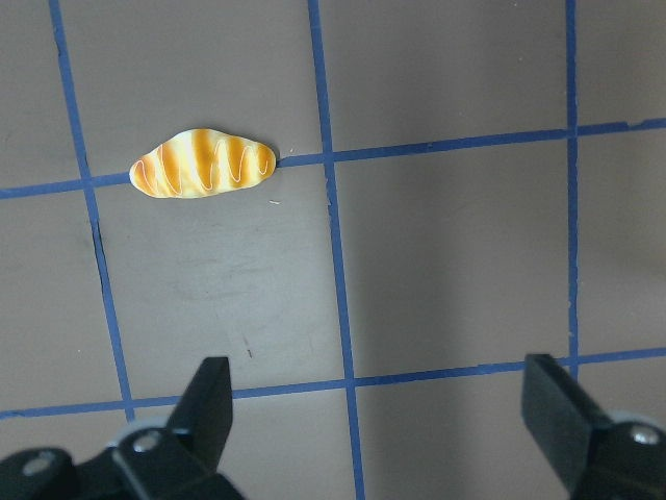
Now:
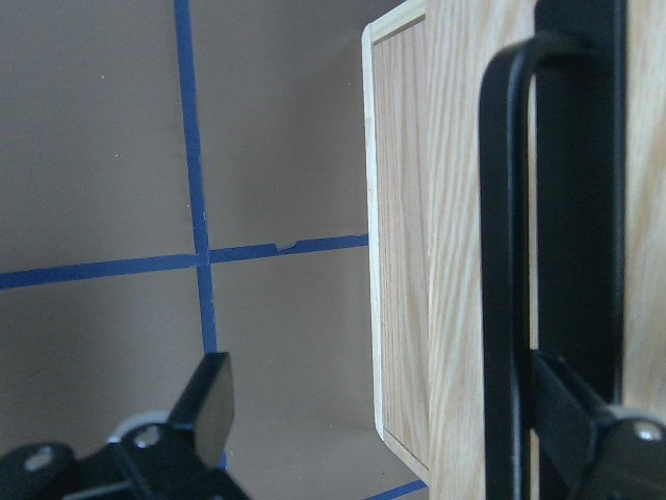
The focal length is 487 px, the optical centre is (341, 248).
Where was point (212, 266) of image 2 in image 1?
[579, 138]
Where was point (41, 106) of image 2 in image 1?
[478, 28]
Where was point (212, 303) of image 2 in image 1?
[576, 166]
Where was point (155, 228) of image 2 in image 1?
[541, 110]
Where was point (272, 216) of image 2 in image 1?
[625, 99]
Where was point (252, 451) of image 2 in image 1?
[596, 284]
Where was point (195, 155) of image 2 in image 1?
[572, 55]
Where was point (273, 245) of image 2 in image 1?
[625, 123]
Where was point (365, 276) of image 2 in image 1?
out of view
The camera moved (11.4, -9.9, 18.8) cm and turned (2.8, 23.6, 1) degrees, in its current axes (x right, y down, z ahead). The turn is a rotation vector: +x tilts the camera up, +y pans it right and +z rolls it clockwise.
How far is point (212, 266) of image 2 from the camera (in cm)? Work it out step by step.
Same point in image 1: (579, 138)
Lens distortion: small
Corrected for the turn = (579, 138) rotated by (-2.8, -23.6, -1) degrees = (359, 171)
Parallax in x = 359 − 212 = 147 px
Pixels from centre = 359 − 341 = 18 px
Depth = (focal length × move right − pixels from centre × move ahead) ÷ parallax = (487 × 11.4 − 18 × 18.8) ÷ 147 = (5551.8 − 338.4) ÷ 147 = 5213.4 ÷ 147 = 35.5 cm
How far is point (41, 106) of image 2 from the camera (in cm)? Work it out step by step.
Same point in image 1: (478, 28)
Lens distortion: small
Corrected for the turn = (478, 28) rotated by (-2.8, -23.6, -1) degrees = (269, 61)
Parallax in x = 269 − 41 = 228 px
Pixels from centre = 269 − 341 = -72 px
Depth = (focal length × move right − pixels from centre × move ahead) ÷ parallax = (487 × 11.4 − (-72) × 18.8) ÷ 228 = (5551.8 − (-1353.6)) ÷ 228 = 6905.4 ÷ 228 = 30.3 cm
